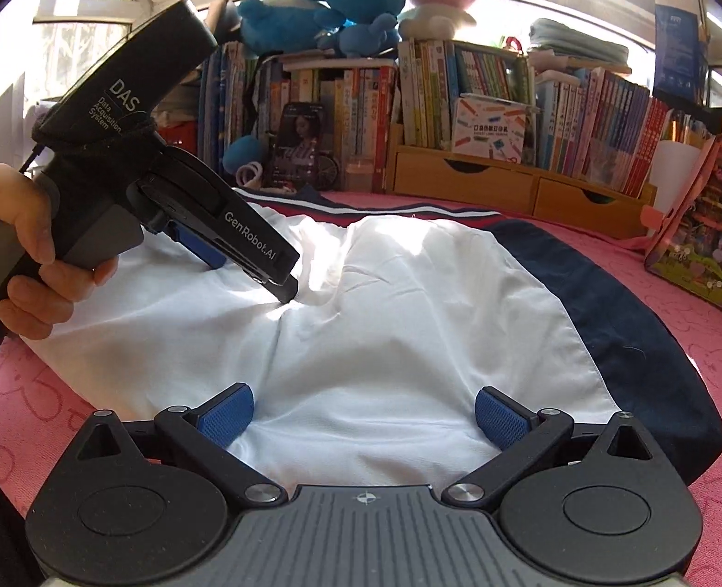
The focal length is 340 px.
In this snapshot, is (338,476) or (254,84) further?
(254,84)

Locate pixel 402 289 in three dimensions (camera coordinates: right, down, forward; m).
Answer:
(0.023, -0.002, 0.193)

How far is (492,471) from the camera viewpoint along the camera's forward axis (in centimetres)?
6.1

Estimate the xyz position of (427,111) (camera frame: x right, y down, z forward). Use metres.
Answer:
(0.117, -0.328, 0.555)

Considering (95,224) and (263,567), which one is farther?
(95,224)

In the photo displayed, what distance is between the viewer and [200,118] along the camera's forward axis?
0.542 m

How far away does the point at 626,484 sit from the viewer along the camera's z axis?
45mm

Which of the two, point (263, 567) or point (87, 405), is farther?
point (87, 405)

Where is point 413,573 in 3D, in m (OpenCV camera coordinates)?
(0.007, 0.039, 0.037)

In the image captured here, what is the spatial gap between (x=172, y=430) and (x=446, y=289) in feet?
0.557

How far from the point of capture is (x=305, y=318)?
17.0cm

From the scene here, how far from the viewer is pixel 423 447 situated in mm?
111

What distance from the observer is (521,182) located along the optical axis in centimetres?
50.8

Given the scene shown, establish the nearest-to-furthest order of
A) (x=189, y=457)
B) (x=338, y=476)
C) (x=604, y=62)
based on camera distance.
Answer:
1. (x=189, y=457)
2. (x=338, y=476)
3. (x=604, y=62)

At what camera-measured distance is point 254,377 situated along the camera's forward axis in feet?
0.468

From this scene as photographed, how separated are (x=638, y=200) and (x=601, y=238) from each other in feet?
0.389

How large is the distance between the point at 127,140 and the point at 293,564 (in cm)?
14.7

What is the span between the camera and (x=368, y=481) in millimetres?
102

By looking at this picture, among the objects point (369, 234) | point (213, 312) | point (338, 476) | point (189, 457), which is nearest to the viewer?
point (189, 457)

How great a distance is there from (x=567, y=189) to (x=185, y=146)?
2.268ft

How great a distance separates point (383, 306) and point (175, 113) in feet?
1.863

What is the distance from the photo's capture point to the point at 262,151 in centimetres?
56.4

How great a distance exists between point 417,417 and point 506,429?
3.7cm
